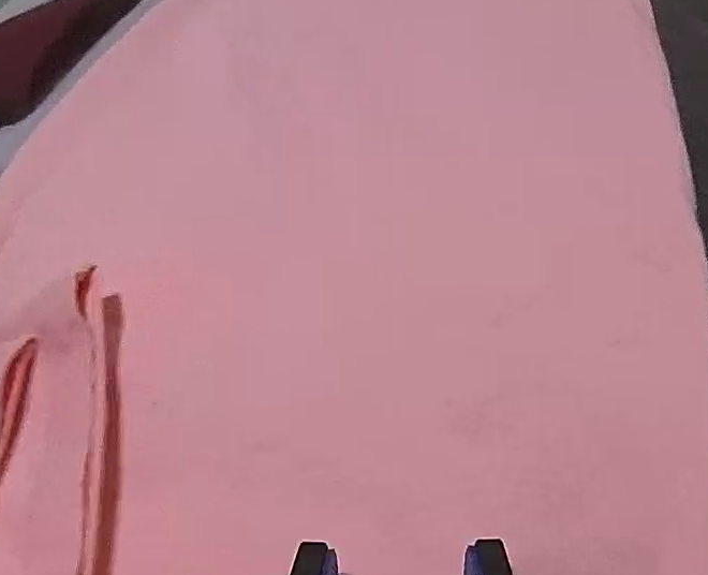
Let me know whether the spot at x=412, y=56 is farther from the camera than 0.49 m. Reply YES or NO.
NO
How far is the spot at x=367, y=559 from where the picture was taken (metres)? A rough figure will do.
0.13 m
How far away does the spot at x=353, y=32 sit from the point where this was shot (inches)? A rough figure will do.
11 in
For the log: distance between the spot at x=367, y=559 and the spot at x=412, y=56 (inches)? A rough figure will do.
8 in
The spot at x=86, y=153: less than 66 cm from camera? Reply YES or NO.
YES
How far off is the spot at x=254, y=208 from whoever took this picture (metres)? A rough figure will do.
0.23 m
